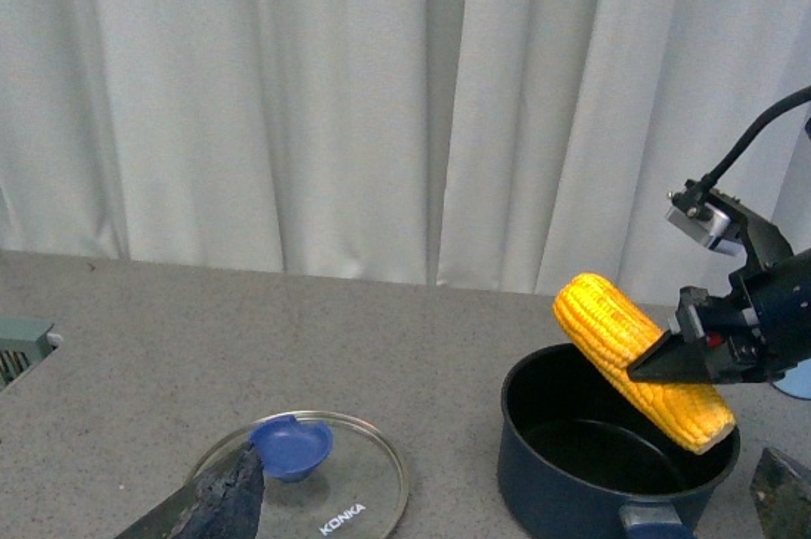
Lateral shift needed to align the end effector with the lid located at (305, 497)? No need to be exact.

12 cm to the left

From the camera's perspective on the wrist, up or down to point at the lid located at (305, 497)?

Down

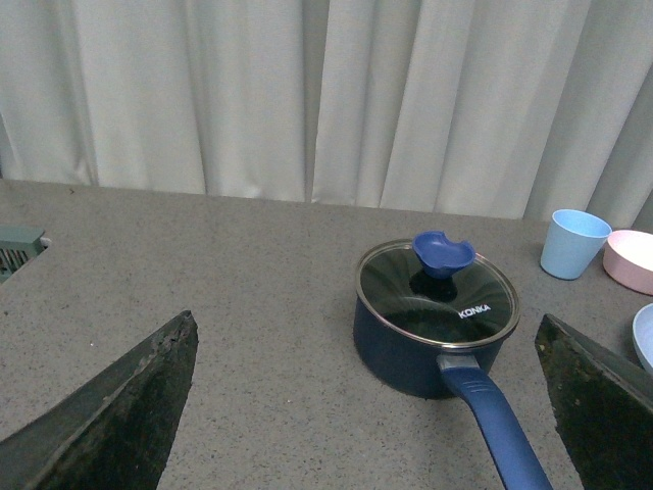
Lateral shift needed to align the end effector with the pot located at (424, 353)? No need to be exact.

8 cm to the right

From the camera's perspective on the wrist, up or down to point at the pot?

Down

